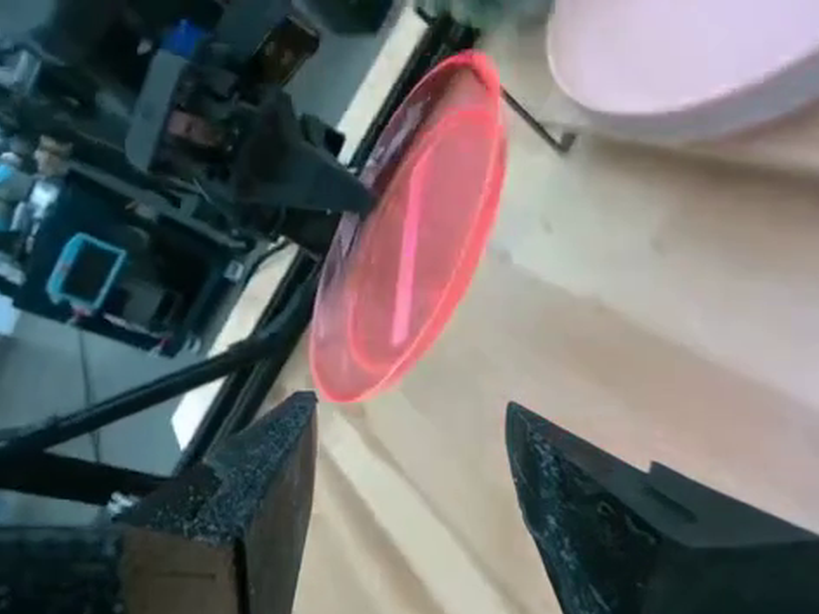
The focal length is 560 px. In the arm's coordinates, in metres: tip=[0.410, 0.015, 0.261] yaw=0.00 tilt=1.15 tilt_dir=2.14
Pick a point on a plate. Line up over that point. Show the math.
Plate: pixel (410, 226)
Where the gripper would land: (815, 543)
Error right in the picture ≈ -0.078 m
Error up in the picture ≈ 0.142 m
Picture right, in the arm's axes = (cos(yaw), sin(yaw)) = (cos(0.00), sin(0.00)) = (1.000, 0.000)
Picture up, in the arm's axes = (-sin(yaw), cos(yaw)) = (0.000, 1.000)
Move = error right * picture right + error up * picture up = -0.078 * (1.000, 0.000) + 0.142 * (0.000, 1.000) = (-0.078, 0.142) m
Target = tip + move = (0.410, 0.015) + (-0.078, 0.142) = (0.332, 0.157) m
Length of the move = sqrt((-0.078)^2 + 0.142^2) = 0.162 m
Lined up to begin with (within 0.02 m)? 0.162 >= 0.02, so no
